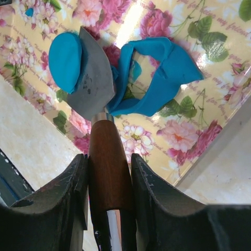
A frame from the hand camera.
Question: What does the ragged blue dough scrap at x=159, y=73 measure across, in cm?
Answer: 7.8 cm

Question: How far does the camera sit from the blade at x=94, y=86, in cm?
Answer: 23.2 cm

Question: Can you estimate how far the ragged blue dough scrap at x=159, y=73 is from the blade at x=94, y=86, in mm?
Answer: 76 mm

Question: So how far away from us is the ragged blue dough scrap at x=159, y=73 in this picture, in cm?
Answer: 18.2 cm

